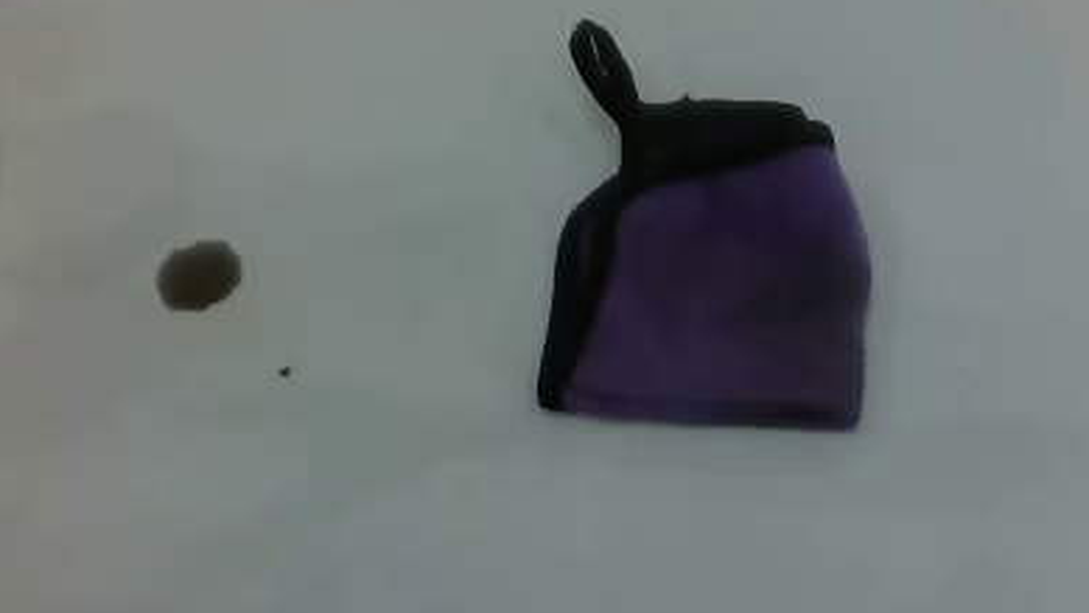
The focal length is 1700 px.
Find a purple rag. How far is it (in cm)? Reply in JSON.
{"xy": [709, 281], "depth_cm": 57.1}
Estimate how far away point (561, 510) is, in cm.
55.0
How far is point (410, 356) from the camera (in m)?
0.589
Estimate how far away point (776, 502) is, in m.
0.544
